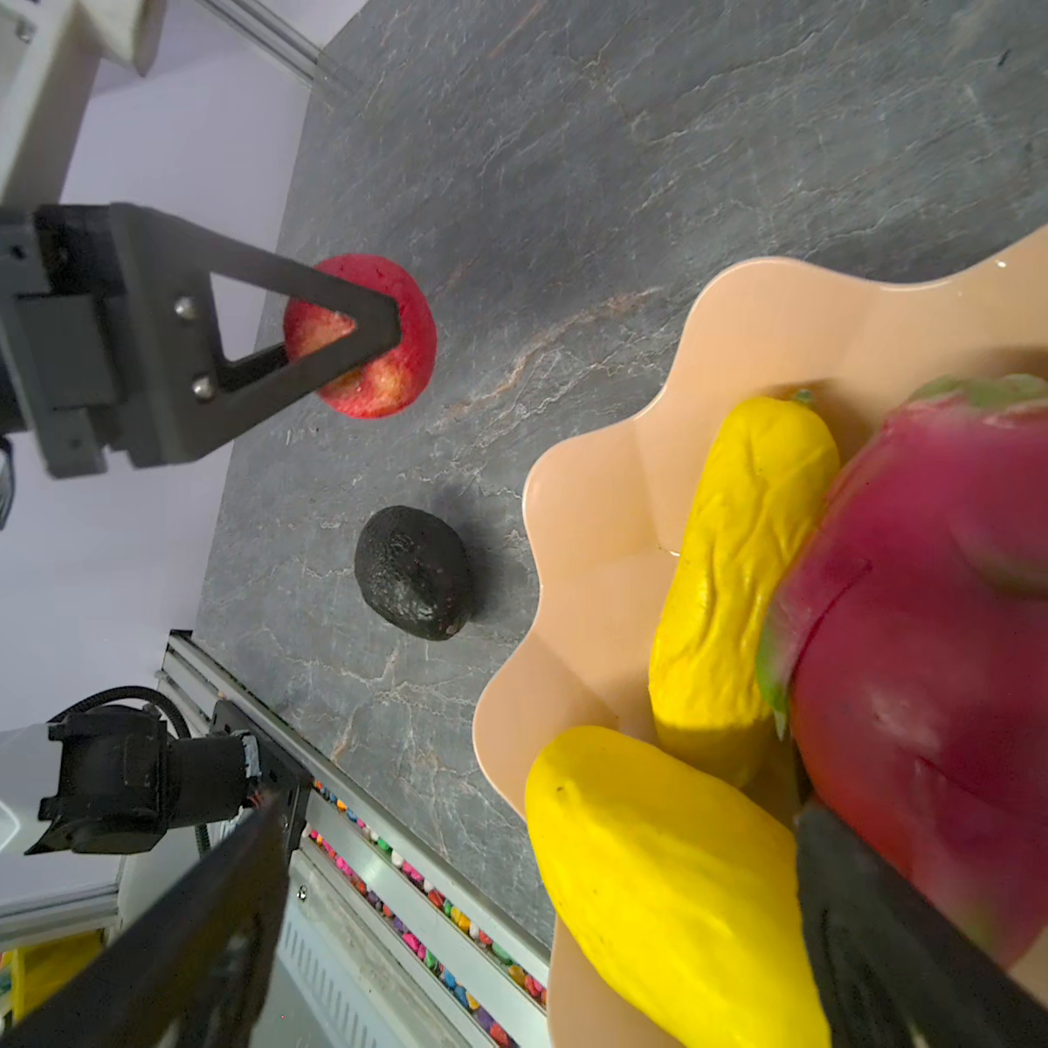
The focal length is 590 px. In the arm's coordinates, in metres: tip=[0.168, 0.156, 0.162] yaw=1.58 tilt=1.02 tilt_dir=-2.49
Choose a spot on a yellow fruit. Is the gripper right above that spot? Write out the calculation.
Yellow fruit: pixel (666, 860)
Where the gripper would land: (844, 757)
Offset right in the picture ≈ -0.014 m
Offset up in the picture ≈ -0.016 m
Picture right, in the arm's axes = (cos(yaw), sin(yaw)) = (cos(1.58), sin(1.58)) = (-0.009, 1.000)
Picture up, in the arm's axes = (-sin(yaw), cos(yaw)) = (-1.000, -0.009)
Move = offset right · picture right + offset up · picture up = -0.014 · (-0.009, 1.000) + (-0.016) · (-1.000, -0.009) = (0.016, -0.014) m
New position = tip + move = (0.168, 0.156) + (0.016, -0.014) = (0.184, 0.142) m
Length of the move = √(0.016² + (-0.014)²) = 0.021 m
Lined up (within 0.02 m)? 0.021 ≥ 0.02, so no
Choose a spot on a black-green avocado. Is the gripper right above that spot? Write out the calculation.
Black-green avocado: pixel (410, 555)
Where the gripper would land: (844, 757)
Offset right in the picture ≈ -0.195 m
Offset up in the picture ≈ 0.089 m
Picture right, in the arm's axes = (cos(yaw), sin(yaw)) = (cos(1.58), sin(1.58)) = (-0.009, 1.000)
Picture up, in the arm's axes = (-sin(yaw), cos(yaw)) = (-1.000, -0.009)
Move = offset right · picture right + offset up · picture up = -0.195 · (-0.009, 1.000) + 0.089 · (-1.000, -0.009) = (-0.087, -0.196) m
New position = tip + move = (0.168, 0.156) + (-0.087, -0.196) = (0.081, -0.040) m
Length of the move = √((-0.087)² + (-0.196)²) = 0.214 m
Lined up (within 0.02 m)? 0.214 ≥ 0.02, so no
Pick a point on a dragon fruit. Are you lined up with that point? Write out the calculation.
Dragon fruit: pixel (1010, 657)
Where the gripper would land: (844, 757)
Offset right in the picture ≈ 0.060 m
Offset up in the picture ≈ 0.026 m
Picture right, in the arm's axes = (cos(yaw), sin(yaw)) = (cos(1.58), sin(1.58)) = (-0.009, 1.000)
Picture up, in the arm's axes = (-sin(yaw), cos(yaw)) = (-1.000, -0.009)
Move = offset right · picture right + offset up · picture up = 0.060 · (-0.009, 1.000) + 0.026 · (-1.000, -0.009) = (-0.027, 0.060) m
New position = tip + move = (0.168, 0.156) + (-0.027, 0.060) = (0.141, 0.216) m
Length of the move = √((-0.027)² + 0.060²) = 0.066 m
Lined up (within 0.02 m)? 0.066 ≥ 0.02, so no
